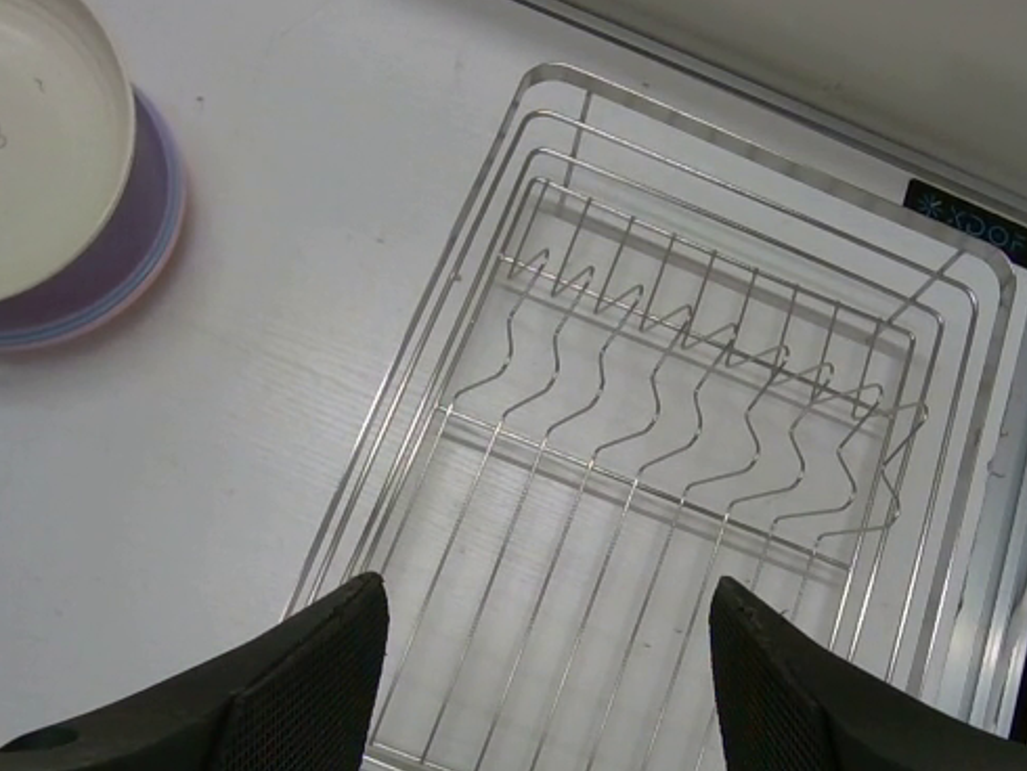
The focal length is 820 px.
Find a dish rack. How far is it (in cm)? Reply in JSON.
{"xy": [694, 363], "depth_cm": 54.5}
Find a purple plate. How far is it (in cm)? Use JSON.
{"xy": [103, 281], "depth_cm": 46.8}
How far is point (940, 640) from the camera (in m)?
0.543
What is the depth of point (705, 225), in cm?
56.6
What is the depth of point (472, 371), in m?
0.524
